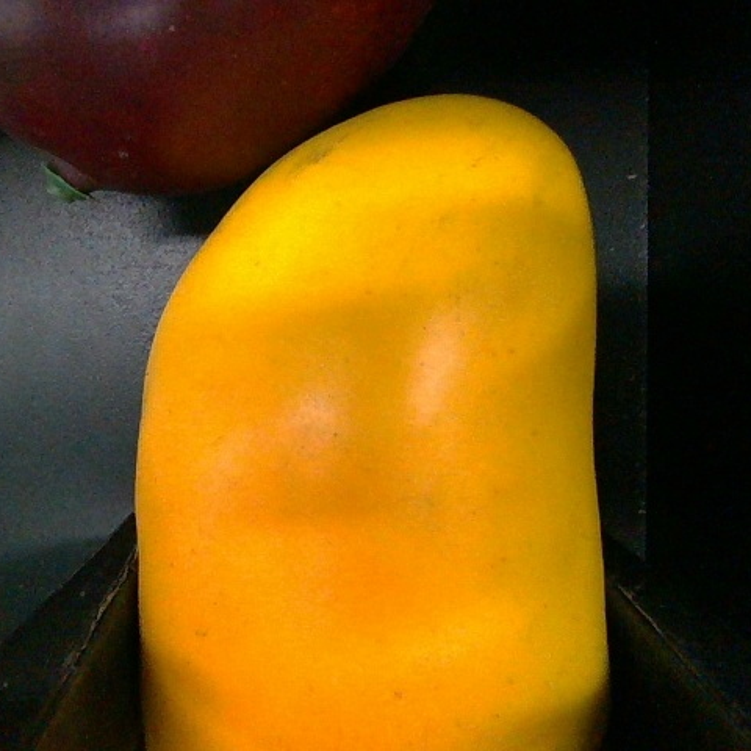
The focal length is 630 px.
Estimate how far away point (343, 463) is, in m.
0.063
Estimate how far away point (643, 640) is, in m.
0.073
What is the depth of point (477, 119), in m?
0.070
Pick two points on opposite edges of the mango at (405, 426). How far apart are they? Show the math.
Physical size ≈ 5.4 cm
Opposite edges: (140, 435), (592, 420)
Apparent size = √((592 − 140)² + (435 − 420)²) = 452 px
